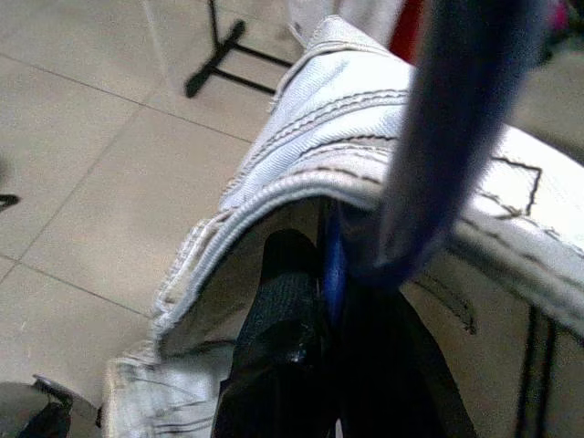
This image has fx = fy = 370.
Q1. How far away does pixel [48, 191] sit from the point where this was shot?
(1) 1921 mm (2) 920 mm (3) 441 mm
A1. 2

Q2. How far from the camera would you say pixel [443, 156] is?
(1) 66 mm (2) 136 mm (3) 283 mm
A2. 1

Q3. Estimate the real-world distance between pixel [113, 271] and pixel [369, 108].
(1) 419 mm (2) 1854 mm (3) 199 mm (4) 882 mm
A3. 4

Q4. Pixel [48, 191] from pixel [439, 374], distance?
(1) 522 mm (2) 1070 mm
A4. 2

